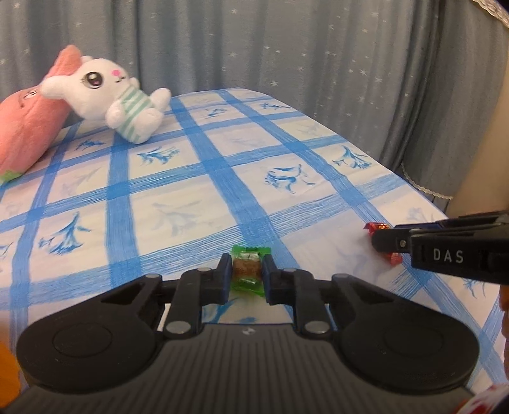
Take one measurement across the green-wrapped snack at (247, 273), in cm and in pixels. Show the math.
True size ≈ 3.0 cm
Edge pixels: (245, 291), (251, 247)
Size in pixels = √((251 - 245)² + (291 - 247)²) = 44 px
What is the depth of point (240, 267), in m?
0.141
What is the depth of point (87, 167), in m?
0.271
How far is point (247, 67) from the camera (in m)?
0.596
